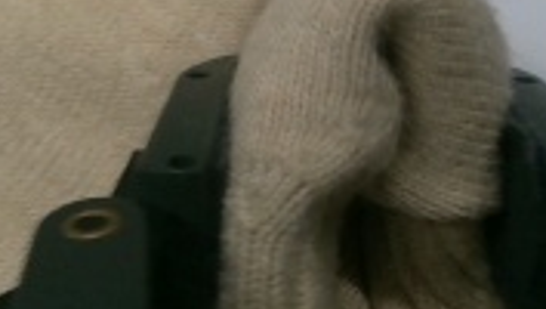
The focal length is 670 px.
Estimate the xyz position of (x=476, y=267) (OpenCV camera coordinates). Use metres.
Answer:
(0.027, 0.015, 0.089)

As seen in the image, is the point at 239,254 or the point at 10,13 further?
the point at 10,13

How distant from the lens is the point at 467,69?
0.084 meters

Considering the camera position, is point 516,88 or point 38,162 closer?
point 516,88

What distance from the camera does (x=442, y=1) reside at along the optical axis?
8.2cm

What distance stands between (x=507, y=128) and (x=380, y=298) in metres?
0.029

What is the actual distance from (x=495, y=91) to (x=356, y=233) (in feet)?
0.089

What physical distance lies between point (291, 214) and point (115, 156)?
0.053m

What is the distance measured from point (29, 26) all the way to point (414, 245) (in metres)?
0.092

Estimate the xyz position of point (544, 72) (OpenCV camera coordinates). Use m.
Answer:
(0.048, -0.014, 0.116)

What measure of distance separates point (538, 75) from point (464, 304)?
0.158 ft

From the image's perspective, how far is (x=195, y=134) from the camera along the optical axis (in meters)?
0.084

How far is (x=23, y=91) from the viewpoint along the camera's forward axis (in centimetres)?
13.1

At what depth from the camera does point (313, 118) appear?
0.265 ft

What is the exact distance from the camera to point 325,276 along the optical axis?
83 millimetres

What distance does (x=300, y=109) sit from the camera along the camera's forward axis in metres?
0.081

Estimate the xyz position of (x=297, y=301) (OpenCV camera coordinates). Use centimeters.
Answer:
(0.3, 1.7, 8.0)

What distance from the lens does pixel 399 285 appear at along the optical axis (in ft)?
0.302

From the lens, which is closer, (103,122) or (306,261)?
(306,261)

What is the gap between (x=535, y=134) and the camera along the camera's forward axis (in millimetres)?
80
